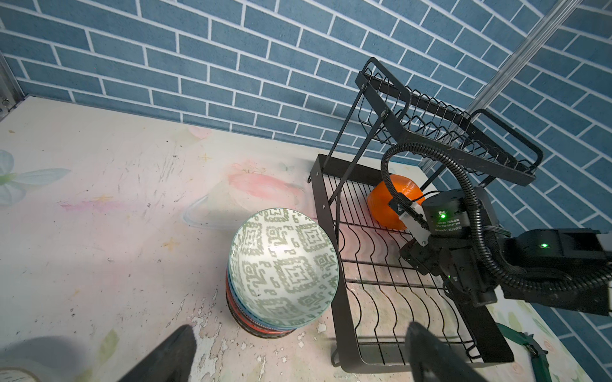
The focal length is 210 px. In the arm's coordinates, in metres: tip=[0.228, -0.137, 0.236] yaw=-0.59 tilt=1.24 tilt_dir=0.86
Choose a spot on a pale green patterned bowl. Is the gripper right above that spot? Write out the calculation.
Pale green patterned bowl: pixel (285, 264)
Spot straight below the gripper: below the image
Gap right in the image ≈ 0.036 m
Gap up in the image ≈ 0.112 m
Image right, in the arm's axes = (cos(yaw), sin(yaw)) = (cos(-0.59), sin(-0.59)) = (0.831, -0.556)
Image up, in the arm's axes = (-sin(yaw), cos(yaw)) = (0.556, 0.831)
Move = gap right × image right + gap up × image up = 0.036 × (0.831, -0.556) + 0.112 × (0.556, 0.831) = (0.092, 0.073) m
New position = tip + move = (0.228, -0.137) + (0.092, 0.073) = (0.320, -0.064) m
Length of the move = √(0.092² + 0.073²) = 0.117 m
Lined up (within 0.02 m)? 0.117 ≥ 0.02, so no
